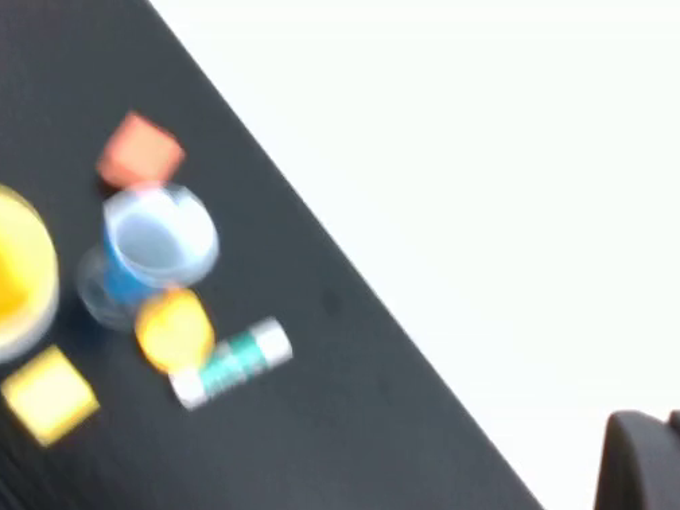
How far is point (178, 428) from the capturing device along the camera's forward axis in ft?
1.830

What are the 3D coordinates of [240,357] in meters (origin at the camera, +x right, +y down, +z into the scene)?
(-0.072, 0.074, 0.586)

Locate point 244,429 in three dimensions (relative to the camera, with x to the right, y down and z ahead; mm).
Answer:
(-68, 126, 584)

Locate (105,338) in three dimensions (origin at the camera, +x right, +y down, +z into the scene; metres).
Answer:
(-0.159, 0.057, 0.554)

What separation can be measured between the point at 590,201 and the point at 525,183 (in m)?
0.051

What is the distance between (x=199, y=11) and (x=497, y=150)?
26.2 cm

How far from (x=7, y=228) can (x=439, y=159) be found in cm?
32.9

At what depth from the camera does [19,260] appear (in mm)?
522

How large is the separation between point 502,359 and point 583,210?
0.140 m

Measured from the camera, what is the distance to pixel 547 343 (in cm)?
67.5

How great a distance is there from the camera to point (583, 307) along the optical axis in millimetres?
669

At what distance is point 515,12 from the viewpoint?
0.613 meters

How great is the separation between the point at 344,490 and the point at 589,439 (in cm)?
22.7

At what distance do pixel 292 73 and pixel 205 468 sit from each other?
1.034ft

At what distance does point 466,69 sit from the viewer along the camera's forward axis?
2.073ft

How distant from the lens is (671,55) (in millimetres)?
597

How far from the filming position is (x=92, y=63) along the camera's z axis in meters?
0.589

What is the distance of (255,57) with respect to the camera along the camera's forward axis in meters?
0.658
